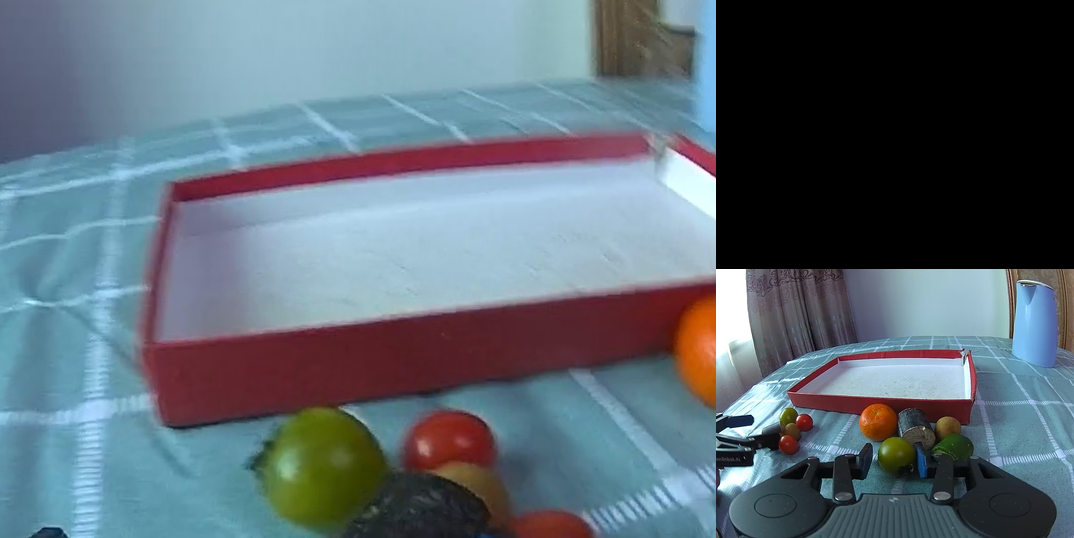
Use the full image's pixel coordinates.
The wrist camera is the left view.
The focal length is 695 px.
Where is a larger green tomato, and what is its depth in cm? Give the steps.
Pixel: (324, 467)
Edges: (274, 511), (365, 424)
Size in pixels = √((365 − 274)² + (511 − 424)²) = 126 px
Actual size ≈ 3.5 cm
Distance = focal length × actual size ÷ size in pixels = 695 × 3.5 ÷ 126 = 19.3 cm
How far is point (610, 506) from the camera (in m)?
0.186
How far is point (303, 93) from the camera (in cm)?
116.5
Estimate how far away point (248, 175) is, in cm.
39.0
